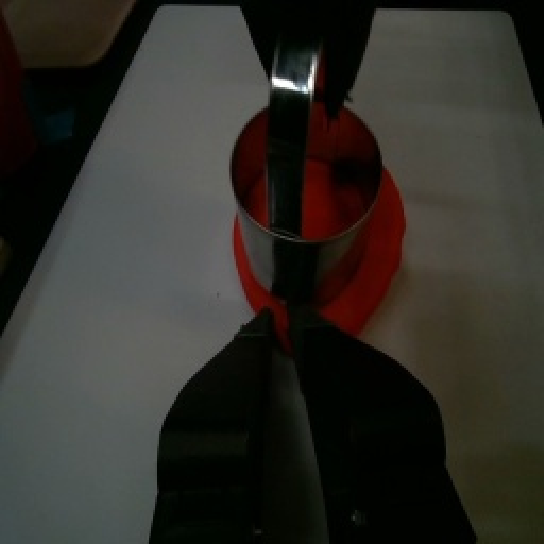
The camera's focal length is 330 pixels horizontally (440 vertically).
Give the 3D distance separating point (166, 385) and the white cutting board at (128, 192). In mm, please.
94
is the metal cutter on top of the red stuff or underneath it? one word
on
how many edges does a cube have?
twelve edges
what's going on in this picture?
black gripper fingers are near a round metal cutter with a handle that's sitting on flattened red dough on a white board.
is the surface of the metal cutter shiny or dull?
the metal cutter has a shiny, reflective surface.
